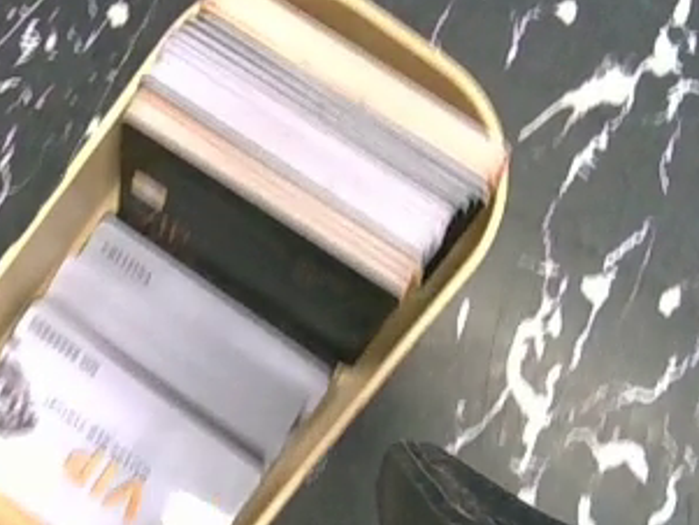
depth check: the surface at (514, 442) beyond the surface at (205, 177)? Answer yes or no.
Answer: yes
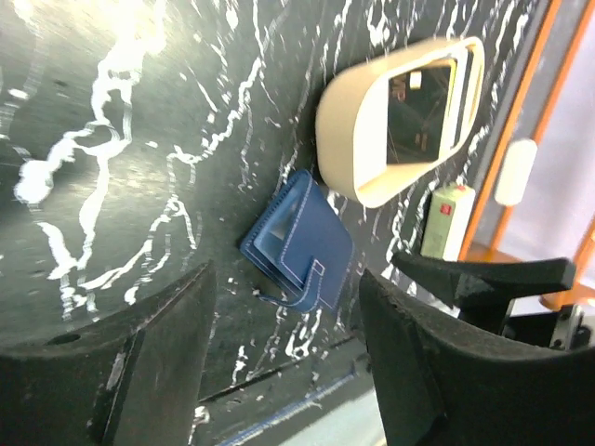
depth check: the surface at (138, 42) beyond the surface at (204, 151)? Answer yes or no.
Answer: no
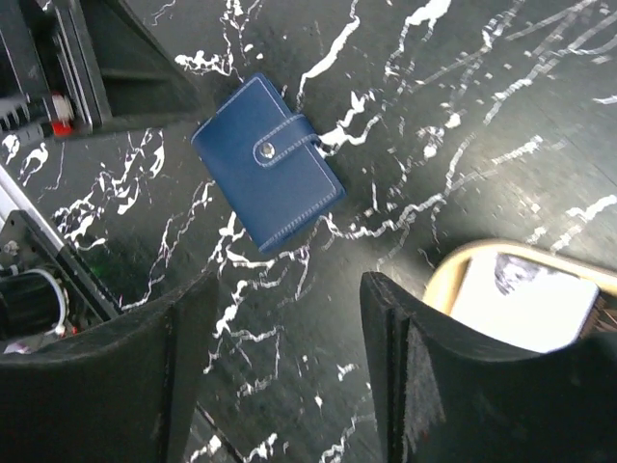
depth check: the surface at (473, 340) beyond the surface at (594, 59)? Answer yes or no.
Answer: no
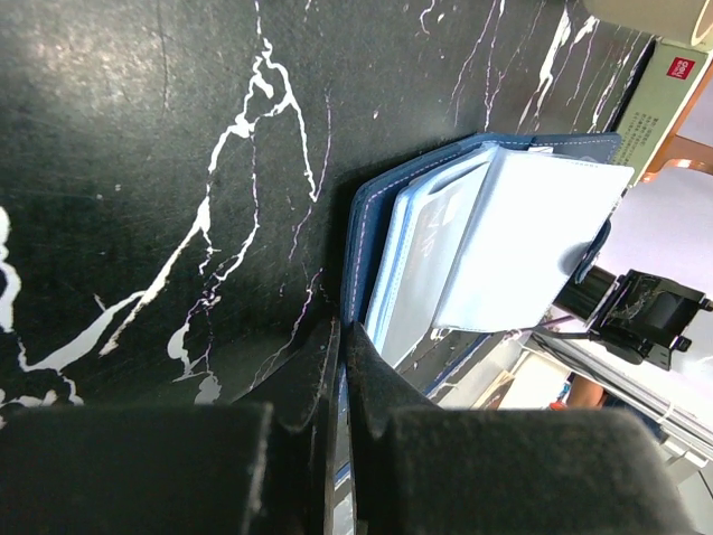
depth check: the surface at (213, 238) beyond the surface at (542, 376)? Answer yes or no.
Answer: no
